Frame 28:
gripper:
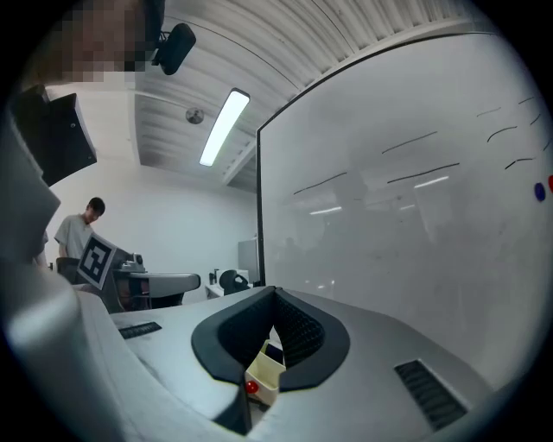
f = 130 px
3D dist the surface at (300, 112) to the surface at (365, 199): 33.8 centimeters
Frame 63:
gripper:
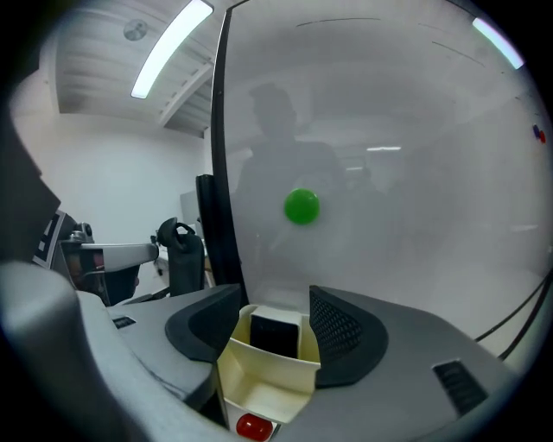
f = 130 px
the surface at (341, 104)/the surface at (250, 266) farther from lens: The surface at (250, 266)
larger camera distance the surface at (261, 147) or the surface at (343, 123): The surface at (261, 147)
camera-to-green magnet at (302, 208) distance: 10.1 centimeters
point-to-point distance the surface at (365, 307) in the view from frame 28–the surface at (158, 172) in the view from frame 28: 308.1 centimeters
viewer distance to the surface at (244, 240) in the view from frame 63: 13.6 centimeters
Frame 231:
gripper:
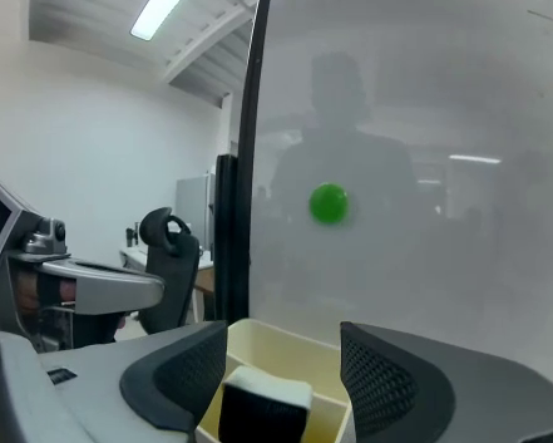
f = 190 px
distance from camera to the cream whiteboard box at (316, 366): 14.4 centimeters
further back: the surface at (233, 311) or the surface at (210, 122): The surface at (210, 122)
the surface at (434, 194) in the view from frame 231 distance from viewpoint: 10.5 centimeters
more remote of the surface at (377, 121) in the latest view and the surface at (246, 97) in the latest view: The surface at (246, 97) in the latest view
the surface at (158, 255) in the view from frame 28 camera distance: 166.4 centimeters
